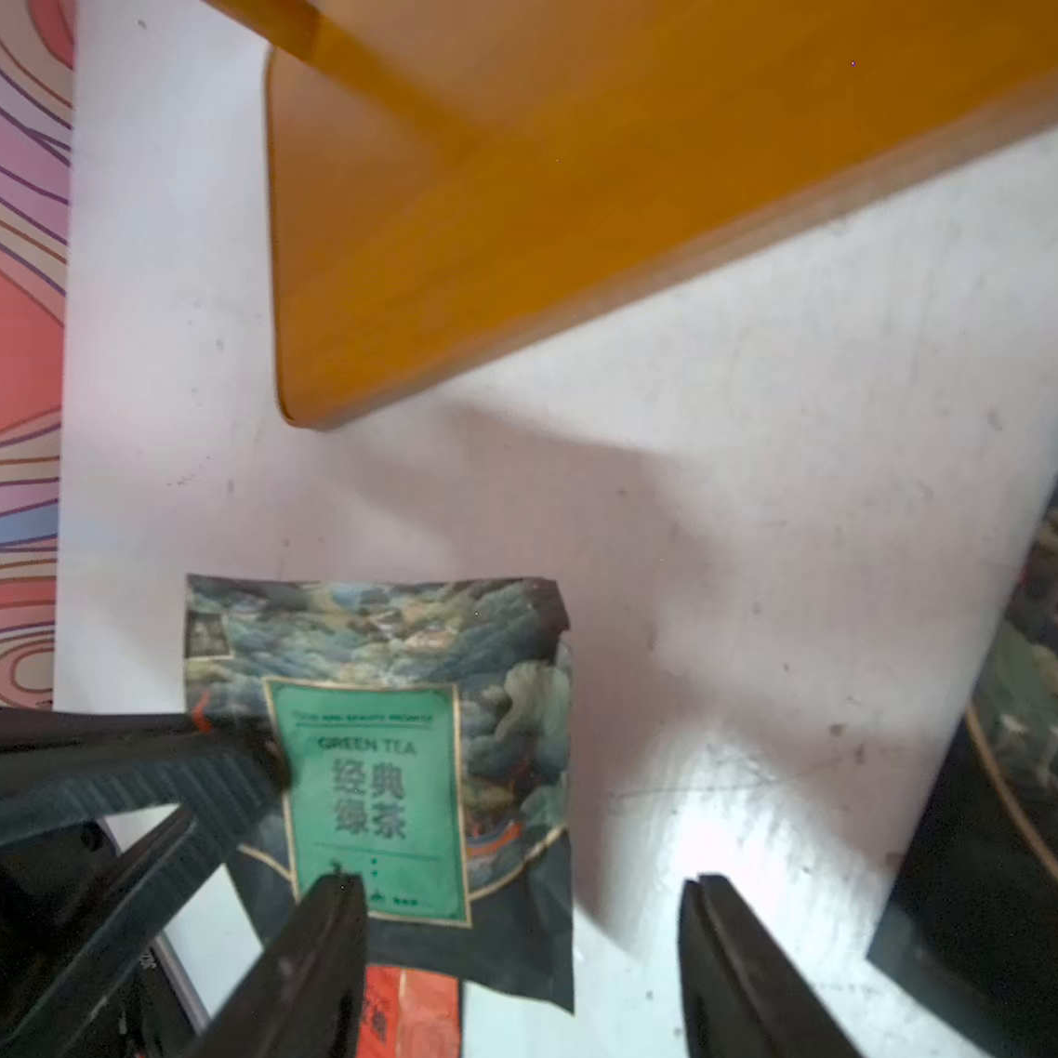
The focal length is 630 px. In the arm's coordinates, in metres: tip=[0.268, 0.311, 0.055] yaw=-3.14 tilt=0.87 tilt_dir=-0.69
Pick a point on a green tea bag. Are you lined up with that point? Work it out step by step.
Green tea bag: at (406, 773)
Where the gripper would land if it went straight down: (688, 829)
Error right in the image ≈ -0.035 m
Error up in the image ≈ 0.013 m
Image right, in the arm's axes = (cos(yaw), sin(yaw)) = (cos(-3.14), sin(-3.14)) = (-1.000, -0.002)
Image up, in the arm's axes = (-sin(yaw), cos(yaw)) = (0.002, -1.000)
Move = error right · image right + error up · image up = -0.035 · (-1.000, -0.002) + 0.013 · (0.002, -1.000) = (0.035, -0.013) m
New position = tip + move = (0.268, 0.311) + (0.035, -0.013) = (0.303, 0.298) m
Distance to move = √(0.035² + (-0.013)²) = 0.037 m
Lined up (within 0.02 m)? 0.037 ≥ 0.02, so no
